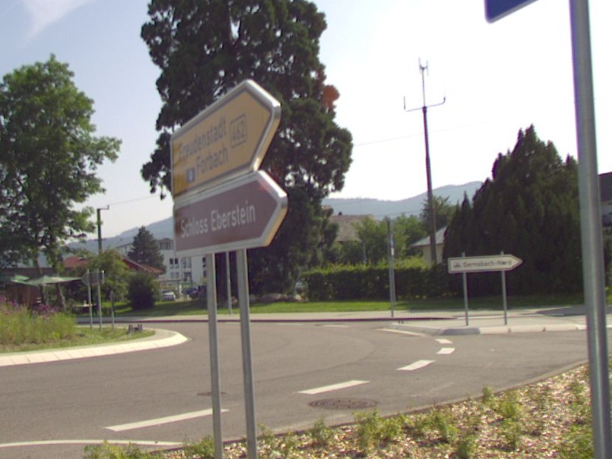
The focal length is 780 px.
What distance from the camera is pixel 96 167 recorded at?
49053mm

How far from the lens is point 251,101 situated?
178 inches

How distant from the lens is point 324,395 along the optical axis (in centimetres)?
974

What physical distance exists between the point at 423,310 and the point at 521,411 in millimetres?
27460

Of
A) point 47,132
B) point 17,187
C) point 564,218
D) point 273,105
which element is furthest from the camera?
point 17,187

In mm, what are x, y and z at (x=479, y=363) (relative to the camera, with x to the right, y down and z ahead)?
(2847, 2198, 13611)

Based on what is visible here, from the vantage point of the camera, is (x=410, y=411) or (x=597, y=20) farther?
(x=410, y=411)

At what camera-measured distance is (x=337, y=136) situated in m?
46.5

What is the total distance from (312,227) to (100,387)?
33.4 meters

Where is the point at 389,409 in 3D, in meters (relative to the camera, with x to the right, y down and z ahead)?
(0.88, 1.87, 8.47)

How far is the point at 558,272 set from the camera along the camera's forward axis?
3591 cm

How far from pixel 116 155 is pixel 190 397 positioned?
142 feet

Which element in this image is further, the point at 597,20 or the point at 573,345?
the point at 573,345

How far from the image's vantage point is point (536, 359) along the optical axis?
14382 millimetres

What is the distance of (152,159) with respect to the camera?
156 feet

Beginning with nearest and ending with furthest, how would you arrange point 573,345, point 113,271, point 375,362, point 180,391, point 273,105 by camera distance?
point 273,105 → point 180,391 → point 375,362 → point 573,345 → point 113,271

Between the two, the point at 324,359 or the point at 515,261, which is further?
the point at 515,261

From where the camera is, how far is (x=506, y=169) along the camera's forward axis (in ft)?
129

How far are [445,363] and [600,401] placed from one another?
491cm

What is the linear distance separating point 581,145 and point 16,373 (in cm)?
1166

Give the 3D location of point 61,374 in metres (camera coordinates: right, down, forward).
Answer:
(-4.04, 2.33, 12.35)

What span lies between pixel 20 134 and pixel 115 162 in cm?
665

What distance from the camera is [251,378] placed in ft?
38.5
